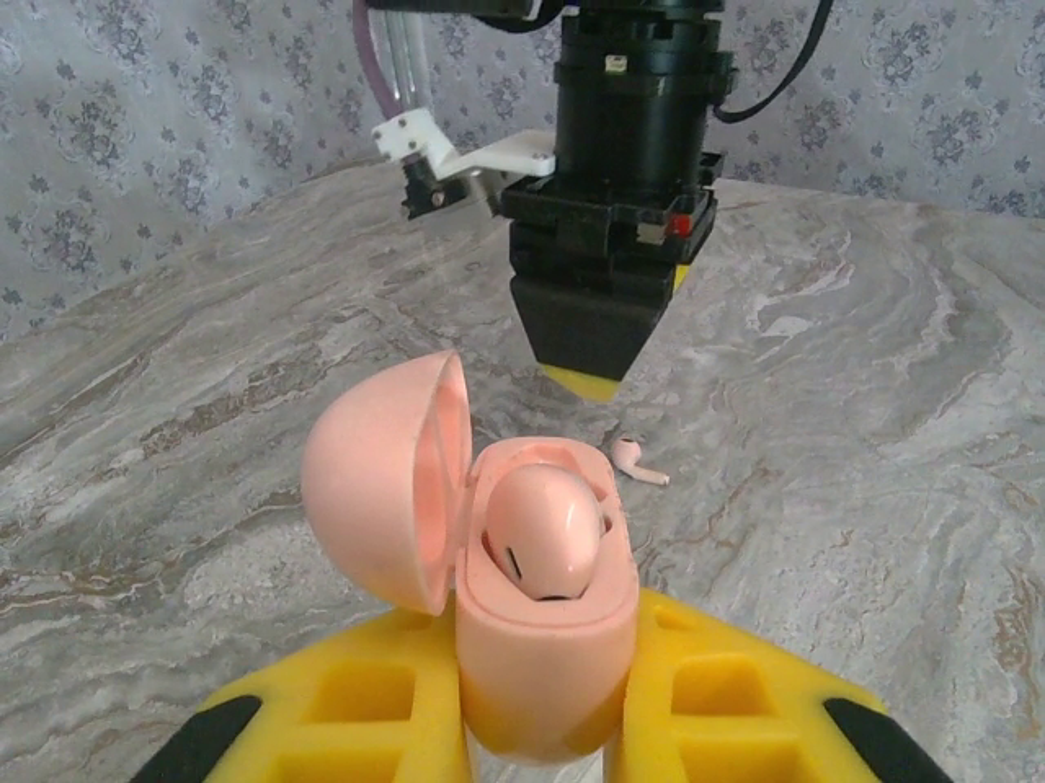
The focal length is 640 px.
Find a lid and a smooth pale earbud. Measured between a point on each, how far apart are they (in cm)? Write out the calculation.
Lid: pixel (386, 460), depth ~ 6.4 cm
Smooth pale earbud: pixel (542, 509), depth ~ 6.6 cm
Difference across the image ~ 1.7 cm
Depth difference = 6.6 - 6.4 = 0.2 cm
Distance = sqrt(difference across the image**2 + depth difference**2) = sqrt(1.7**2 + 0.2**2) = 1.7 cm
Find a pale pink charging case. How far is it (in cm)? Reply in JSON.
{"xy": [394, 496], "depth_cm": 6.1}
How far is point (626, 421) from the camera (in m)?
0.354
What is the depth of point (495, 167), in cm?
25.2
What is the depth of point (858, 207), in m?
0.540
